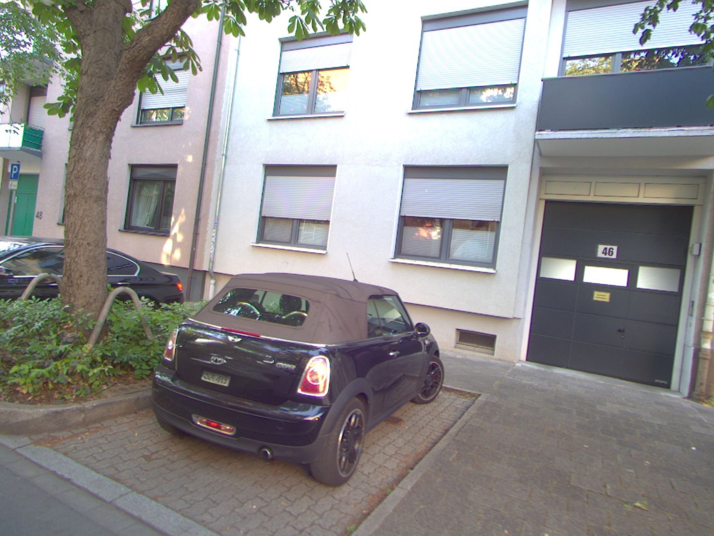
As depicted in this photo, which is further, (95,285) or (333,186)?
(333,186)

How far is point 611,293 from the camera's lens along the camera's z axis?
7.88m

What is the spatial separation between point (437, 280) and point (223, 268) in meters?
5.64

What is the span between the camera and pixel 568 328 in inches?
322

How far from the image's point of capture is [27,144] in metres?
15.0

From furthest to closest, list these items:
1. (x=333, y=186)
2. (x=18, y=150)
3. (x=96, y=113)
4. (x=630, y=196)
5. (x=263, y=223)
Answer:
(x=18, y=150), (x=263, y=223), (x=333, y=186), (x=630, y=196), (x=96, y=113)

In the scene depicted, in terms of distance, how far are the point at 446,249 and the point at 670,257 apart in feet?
12.5

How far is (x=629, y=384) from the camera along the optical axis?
7348 millimetres

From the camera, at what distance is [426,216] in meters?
8.97

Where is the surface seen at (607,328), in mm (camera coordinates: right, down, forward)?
(4541, 1063, 7870)

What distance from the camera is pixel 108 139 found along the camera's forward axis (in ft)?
14.0

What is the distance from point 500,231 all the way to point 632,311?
266 cm

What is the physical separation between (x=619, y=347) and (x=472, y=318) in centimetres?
259

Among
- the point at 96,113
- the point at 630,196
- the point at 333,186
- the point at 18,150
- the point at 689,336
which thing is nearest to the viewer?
the point at 96,113

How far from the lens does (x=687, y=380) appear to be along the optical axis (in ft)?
22.7

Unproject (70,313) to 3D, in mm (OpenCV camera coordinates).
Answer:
(-2767, 423, 4299)

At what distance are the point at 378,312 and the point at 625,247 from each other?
604cm

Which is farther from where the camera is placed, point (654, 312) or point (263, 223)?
point (263, 223)

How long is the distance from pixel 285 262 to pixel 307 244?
2.16 ft

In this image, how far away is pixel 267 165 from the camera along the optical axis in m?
10.9

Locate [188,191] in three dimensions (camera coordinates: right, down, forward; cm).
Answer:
(-454, -198, 1200)

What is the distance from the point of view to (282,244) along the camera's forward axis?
10593 mm

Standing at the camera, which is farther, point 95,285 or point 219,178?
point 219,178
